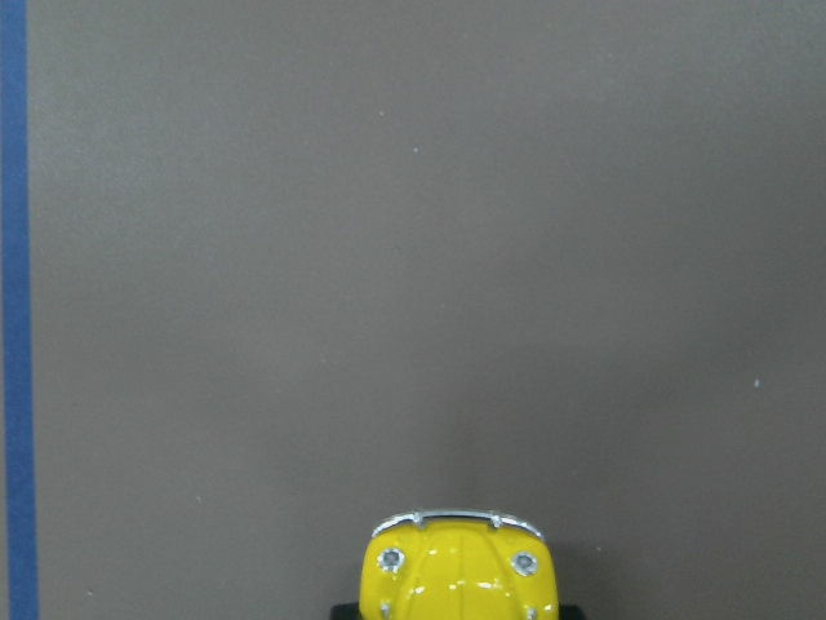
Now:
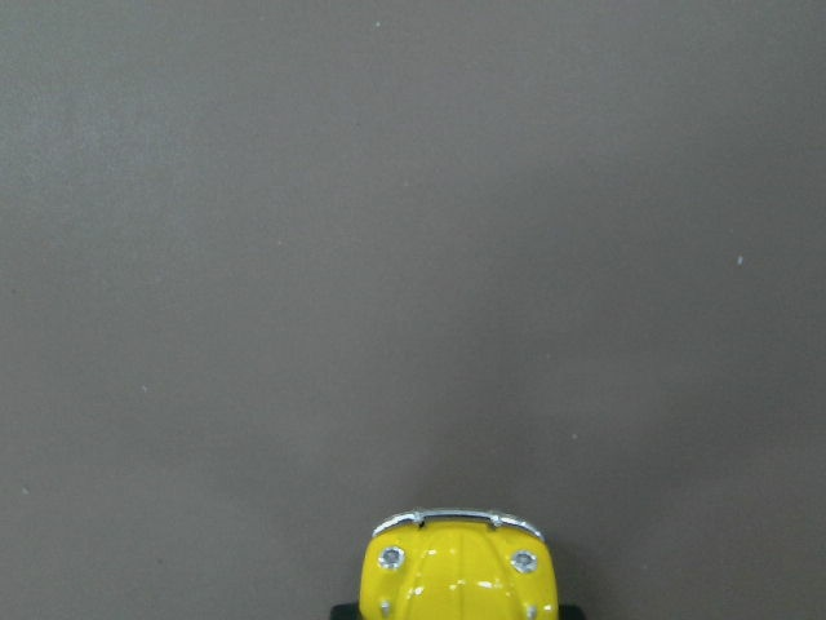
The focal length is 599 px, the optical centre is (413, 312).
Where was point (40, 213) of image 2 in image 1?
[95, 328]
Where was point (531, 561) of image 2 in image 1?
moved
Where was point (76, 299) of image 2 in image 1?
[131, 411]
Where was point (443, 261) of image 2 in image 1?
[477, 379]
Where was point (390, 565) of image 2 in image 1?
moved
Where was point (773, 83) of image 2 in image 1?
[792, 210]
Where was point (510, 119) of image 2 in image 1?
[541, 242]
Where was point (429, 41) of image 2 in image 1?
[464, 165]
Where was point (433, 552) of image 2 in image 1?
moved
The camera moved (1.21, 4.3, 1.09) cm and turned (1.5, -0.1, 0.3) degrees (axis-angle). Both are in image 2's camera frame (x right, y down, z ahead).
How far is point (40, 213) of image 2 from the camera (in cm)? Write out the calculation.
In image 1: (95, 328)
Lens distortion: small
With the camera's turn undone = (95, 328) rotated by (-1.5, 0.1, -0.3) degrees = (96, 345)
Disparity in y = 345 − 213 = 132 px
Pixels from centre = 345 − 312 = 33 px
Depth = (focal length × move down − pixels from centre × move ahead) / disparity = (599 × 4.3 − 33 × 1.09) / 132 = (2575.7 − 35.97) / 132 = 2539.73 / 132 = 19.2 cm
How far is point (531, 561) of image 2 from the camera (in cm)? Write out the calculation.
In image 1: it moved, so can't triangulate
Estimated depth ≈ 13.8 cm
